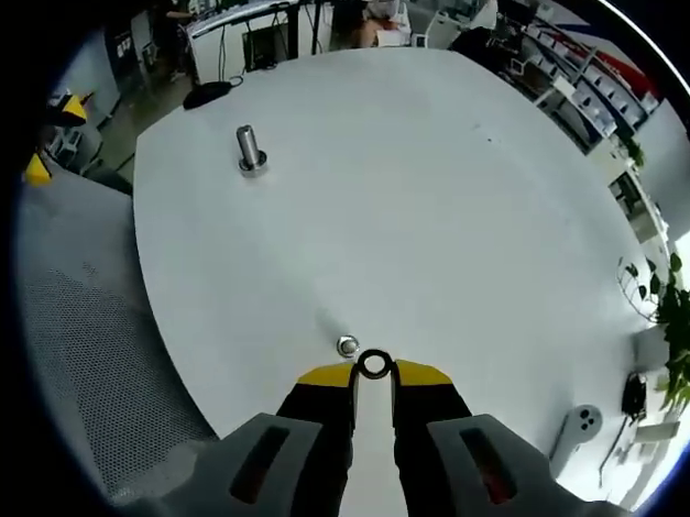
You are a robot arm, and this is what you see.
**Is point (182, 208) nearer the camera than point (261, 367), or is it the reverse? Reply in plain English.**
point (261, 367)

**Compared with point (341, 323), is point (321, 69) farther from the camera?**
Yes.

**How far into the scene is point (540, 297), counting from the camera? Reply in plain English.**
227 millimeters.

